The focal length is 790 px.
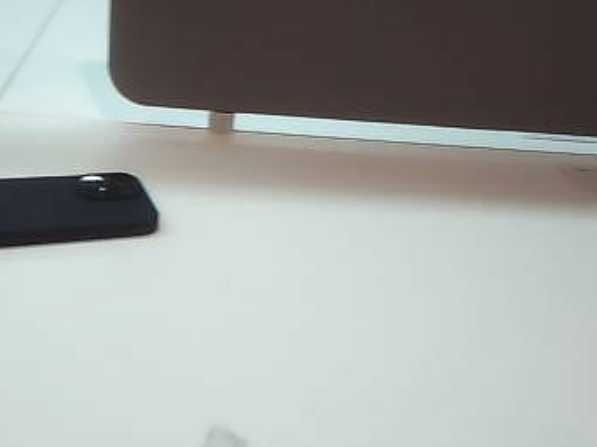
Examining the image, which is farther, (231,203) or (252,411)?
(231,203)

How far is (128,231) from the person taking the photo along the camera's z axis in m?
0.507

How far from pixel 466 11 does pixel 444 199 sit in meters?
0.170

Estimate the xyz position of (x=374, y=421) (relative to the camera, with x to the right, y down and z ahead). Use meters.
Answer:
(0.036, 0.094, 0.380)

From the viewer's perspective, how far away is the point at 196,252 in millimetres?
504

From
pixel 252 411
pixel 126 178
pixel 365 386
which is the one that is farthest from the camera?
pixel 126 178

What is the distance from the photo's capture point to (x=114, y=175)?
56.1cm

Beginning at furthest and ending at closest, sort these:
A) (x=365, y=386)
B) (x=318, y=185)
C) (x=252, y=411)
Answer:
(x=318, y=185) > (x=365, y=386) > (x=252, y=411)

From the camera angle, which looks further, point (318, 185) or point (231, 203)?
point (318, 185)

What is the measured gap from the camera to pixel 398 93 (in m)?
0.703

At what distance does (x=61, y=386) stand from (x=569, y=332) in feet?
0.953

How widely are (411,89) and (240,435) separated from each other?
0.426 meters

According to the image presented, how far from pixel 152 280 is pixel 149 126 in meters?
0.260

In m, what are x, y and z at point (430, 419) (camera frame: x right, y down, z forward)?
(0.063, 0.094, 0.387)

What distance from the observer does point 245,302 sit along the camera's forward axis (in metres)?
0.458

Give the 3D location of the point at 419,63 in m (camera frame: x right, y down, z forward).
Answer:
(0.105, -0.139, 0.693)

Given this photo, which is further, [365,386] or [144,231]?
[144,231]

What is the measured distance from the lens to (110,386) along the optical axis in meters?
0.375

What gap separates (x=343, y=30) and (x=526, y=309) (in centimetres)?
29.6

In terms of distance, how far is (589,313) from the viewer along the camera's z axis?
19.65 inches

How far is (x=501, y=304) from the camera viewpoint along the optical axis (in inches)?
19.46

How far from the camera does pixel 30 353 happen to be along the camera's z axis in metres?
0.389

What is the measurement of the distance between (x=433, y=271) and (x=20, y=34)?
62.6cm
